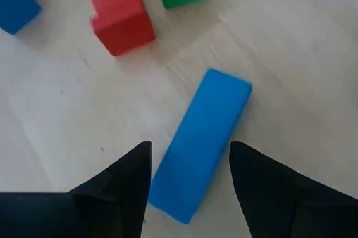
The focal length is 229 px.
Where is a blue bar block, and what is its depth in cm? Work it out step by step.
Position in the image: (200, 143)
Edge pixels: (165, 213), (232, 76)
Size in the image = sqrt((232 - 165)^2 + (213 - 76)^2) = 153 px
True size: about 7.5 cm
Distance from the camera = focal length * true size / size in the image = 229 * 7.5 / 153 = 11.2 cm
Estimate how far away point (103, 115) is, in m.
0.140
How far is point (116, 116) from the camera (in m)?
0.139
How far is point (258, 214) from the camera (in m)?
0.077
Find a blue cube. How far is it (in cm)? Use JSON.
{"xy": [4, 5], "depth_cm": 14.5}
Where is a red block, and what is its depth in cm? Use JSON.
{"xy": [120, 20], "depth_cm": 12.0}
